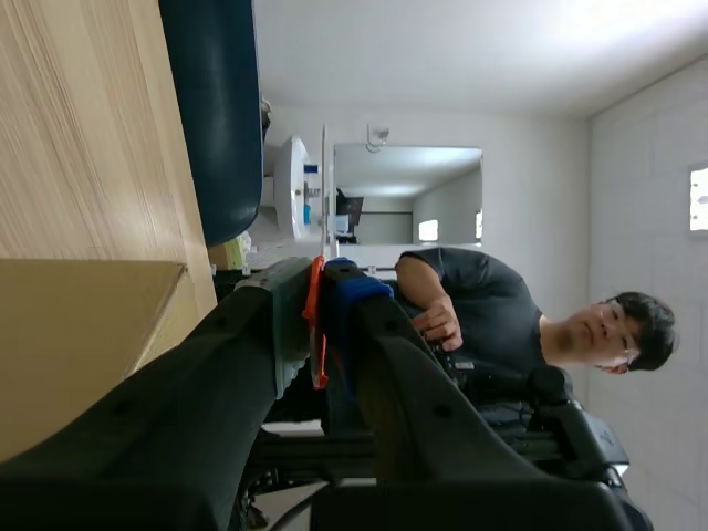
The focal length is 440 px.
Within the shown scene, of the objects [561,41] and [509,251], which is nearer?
[561,41]

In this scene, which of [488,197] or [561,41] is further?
[488,197]

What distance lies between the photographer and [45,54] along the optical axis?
0.254 m

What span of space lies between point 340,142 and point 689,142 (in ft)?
5.776

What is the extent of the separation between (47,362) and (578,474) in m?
0.901

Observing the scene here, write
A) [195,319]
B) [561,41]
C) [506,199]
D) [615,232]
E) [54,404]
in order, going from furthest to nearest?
[506,199]
[615,232]
[561,41]
[195,319]
[54,404]

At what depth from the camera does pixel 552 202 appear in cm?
264.5

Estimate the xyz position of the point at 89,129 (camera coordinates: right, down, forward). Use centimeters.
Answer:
(-19.1, -9.3, 30.0)

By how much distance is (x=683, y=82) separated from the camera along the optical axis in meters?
1.941

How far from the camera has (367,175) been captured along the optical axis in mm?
2927

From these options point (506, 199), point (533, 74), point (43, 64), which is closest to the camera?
point (43, 64)

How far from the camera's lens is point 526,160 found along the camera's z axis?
103.80 inches

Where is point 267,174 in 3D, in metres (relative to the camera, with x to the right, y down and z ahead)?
(-0.542, -0.513, 2.505)

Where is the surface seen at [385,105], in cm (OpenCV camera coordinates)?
(14.6, -93.6, 257.1)

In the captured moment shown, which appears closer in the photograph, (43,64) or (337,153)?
(43,64)

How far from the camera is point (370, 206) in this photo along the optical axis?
3.026 metres

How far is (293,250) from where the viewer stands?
97.74 inches

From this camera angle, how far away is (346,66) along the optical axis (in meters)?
2.090

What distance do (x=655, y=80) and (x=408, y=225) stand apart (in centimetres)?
159.3

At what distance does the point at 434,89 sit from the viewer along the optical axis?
231.4cm

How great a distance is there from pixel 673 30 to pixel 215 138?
6.365ft

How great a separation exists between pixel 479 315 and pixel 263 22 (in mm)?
1430

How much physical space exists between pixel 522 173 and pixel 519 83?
60.3 cm
